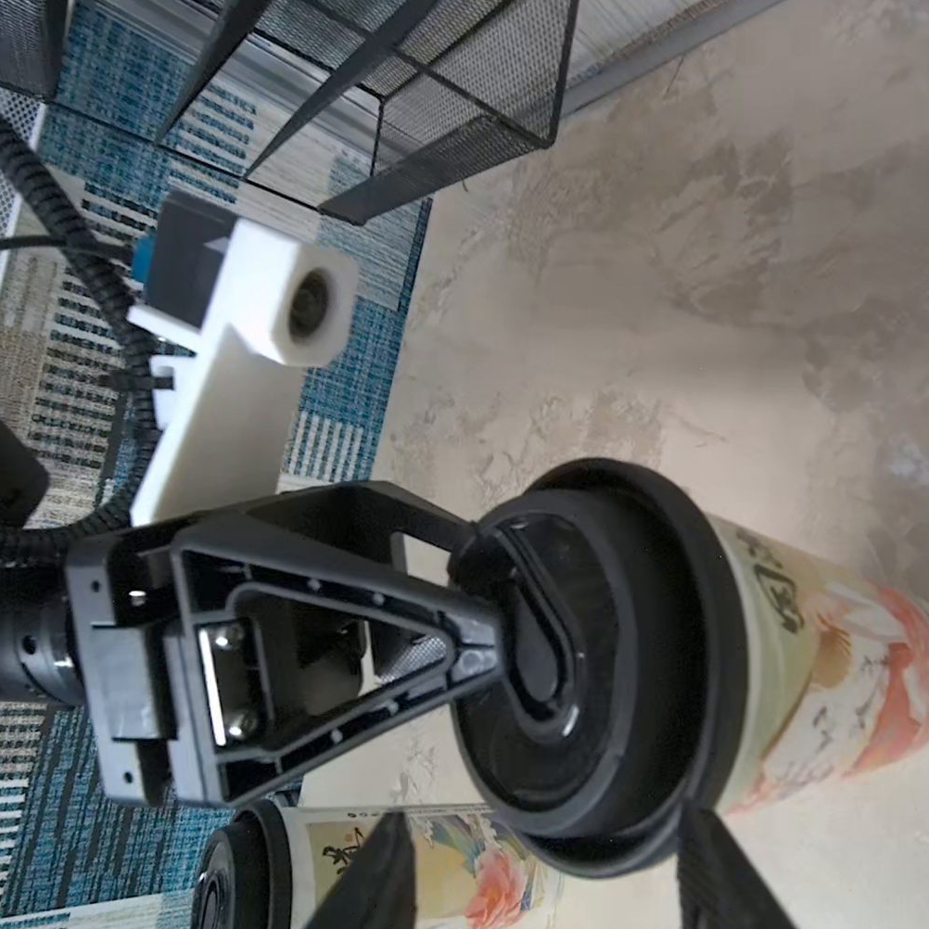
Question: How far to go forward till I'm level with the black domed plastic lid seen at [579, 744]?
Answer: 34 mm or so.

